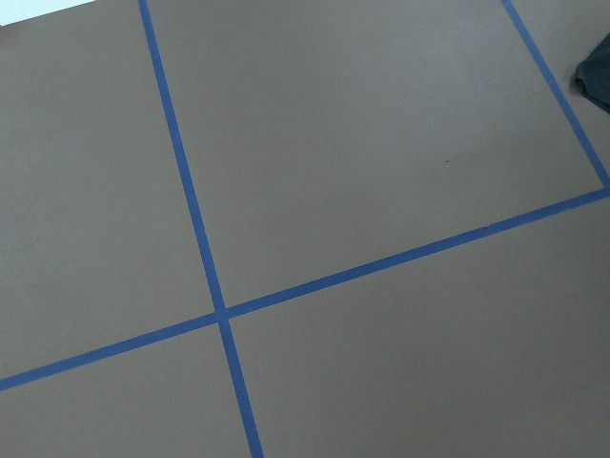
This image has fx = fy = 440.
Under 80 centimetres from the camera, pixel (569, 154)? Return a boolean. true
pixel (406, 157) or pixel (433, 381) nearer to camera pixel (433, 381)
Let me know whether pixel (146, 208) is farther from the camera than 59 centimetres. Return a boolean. false
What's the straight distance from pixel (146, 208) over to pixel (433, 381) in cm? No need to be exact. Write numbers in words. thirty-two centimetres
